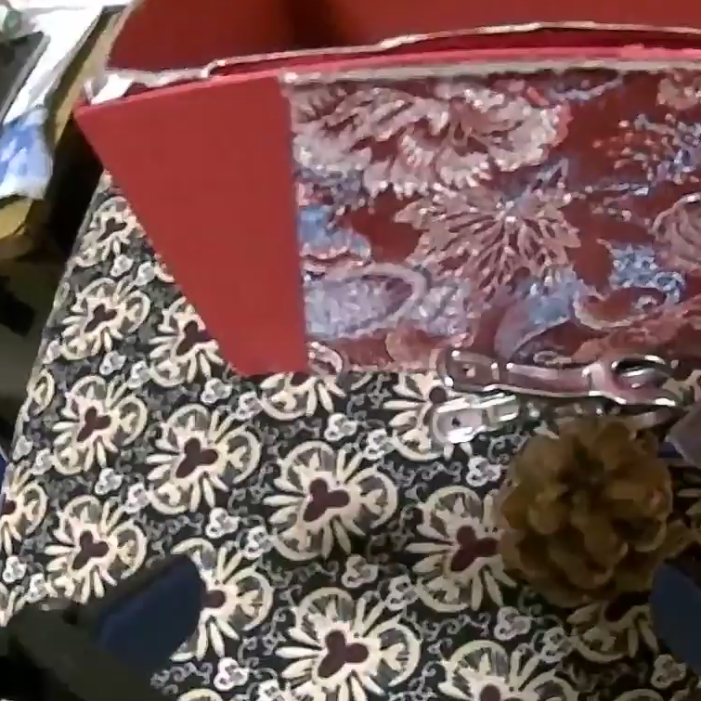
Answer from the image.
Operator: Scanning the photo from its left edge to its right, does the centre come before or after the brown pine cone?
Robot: Before
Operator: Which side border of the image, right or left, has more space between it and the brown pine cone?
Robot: Left
